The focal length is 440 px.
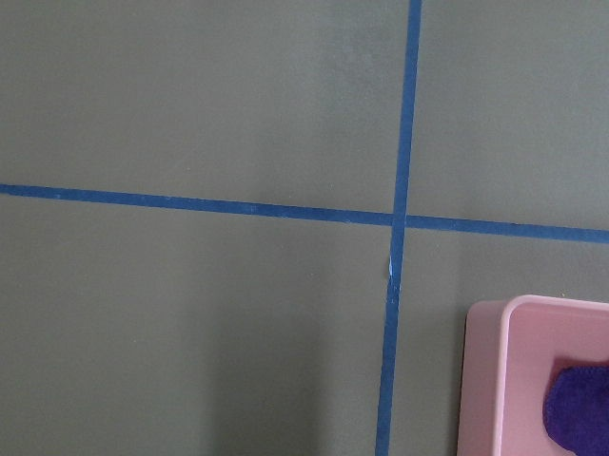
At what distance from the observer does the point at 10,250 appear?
37.7cm

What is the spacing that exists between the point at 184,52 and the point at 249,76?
63 mm

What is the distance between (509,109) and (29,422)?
0.467 meters

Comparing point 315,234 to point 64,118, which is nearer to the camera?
point 315,234

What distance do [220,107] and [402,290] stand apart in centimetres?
21.3

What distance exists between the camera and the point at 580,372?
1.055 feet

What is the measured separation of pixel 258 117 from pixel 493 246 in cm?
21.7

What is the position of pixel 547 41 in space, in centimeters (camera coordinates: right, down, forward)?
(19.6, -15.0, 35.5)

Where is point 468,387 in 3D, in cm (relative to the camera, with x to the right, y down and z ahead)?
(11.4, 11.3, 30.8)

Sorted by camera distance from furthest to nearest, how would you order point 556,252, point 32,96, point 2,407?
point 32,96 → point 2,407 → point 556,252

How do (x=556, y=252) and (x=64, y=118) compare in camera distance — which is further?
(x=64, y=118)

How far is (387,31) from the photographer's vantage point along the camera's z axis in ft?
1.204

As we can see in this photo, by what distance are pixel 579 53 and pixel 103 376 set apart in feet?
1.528

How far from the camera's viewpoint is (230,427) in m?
0.347

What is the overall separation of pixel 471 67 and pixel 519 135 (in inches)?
2.64

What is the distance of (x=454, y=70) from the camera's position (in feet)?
1.179

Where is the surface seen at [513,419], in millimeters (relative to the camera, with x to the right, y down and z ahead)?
(155, 144, 327)

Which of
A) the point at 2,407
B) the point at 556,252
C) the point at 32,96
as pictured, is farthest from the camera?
the point at 32,96

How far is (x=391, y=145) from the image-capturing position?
1.173ft

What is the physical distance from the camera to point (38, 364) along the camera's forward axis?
365 mm

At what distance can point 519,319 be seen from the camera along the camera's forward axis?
332mm

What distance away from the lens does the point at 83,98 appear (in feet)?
1.262
